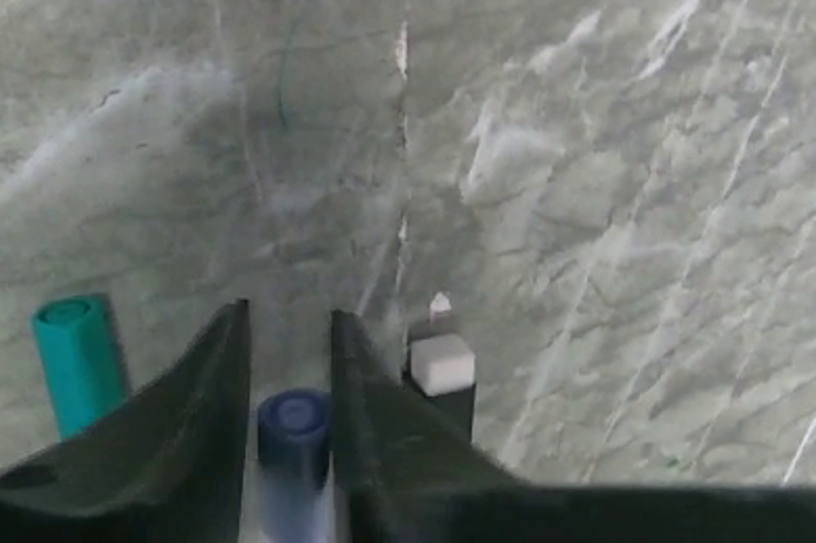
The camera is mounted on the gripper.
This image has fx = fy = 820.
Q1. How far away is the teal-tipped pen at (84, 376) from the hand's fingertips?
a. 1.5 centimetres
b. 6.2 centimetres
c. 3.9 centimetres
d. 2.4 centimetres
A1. c.

